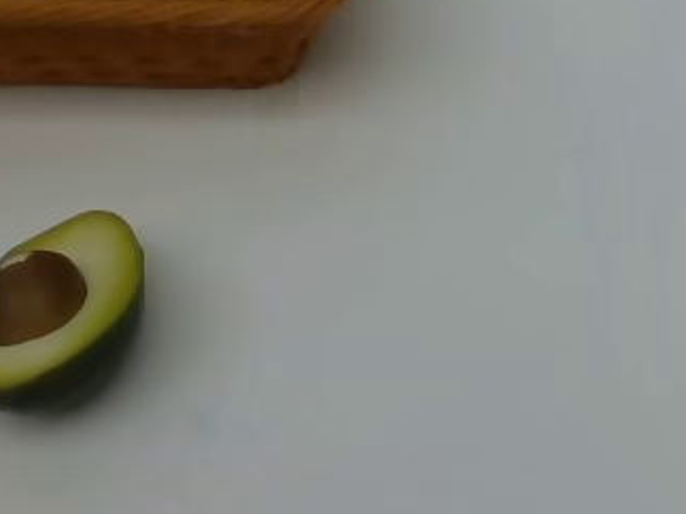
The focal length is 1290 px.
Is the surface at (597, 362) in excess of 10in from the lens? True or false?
true
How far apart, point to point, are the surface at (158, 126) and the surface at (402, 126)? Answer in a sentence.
Taking depth into account, the surface at (158, 126) and the surface at (402, 126) are 4.1in apart.
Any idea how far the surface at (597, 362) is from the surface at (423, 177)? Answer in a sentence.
In the real scene, the surface at (597, 362) and the surface at (423, 177) are separated by 4.4in, point to point.
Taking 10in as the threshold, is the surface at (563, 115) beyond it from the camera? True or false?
true
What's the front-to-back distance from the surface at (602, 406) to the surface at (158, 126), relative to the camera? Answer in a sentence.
The extra depth of the surface at (158, 126) over the surface at (602, 406) is 3.9in.
